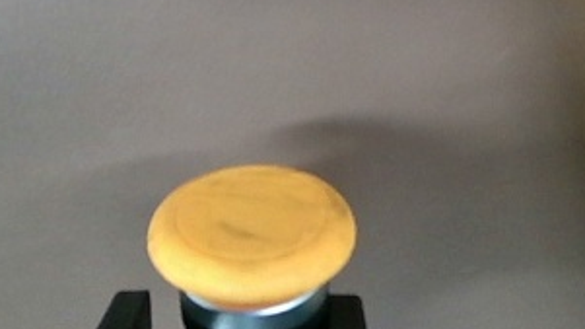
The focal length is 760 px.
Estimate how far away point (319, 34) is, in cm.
18.5
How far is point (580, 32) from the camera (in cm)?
17.8
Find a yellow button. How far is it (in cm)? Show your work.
Pixel: (245, 238)
Endpoints: (148, 237), (354, 237)
Size in pixels = 354 - 148 = 206 px
Physical size: about 3.9 cm
Distance from the camera = focal length * physical size / size in pixels = 760 * 3.9 / 206 = 14.4 cm
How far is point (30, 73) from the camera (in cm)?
19.6
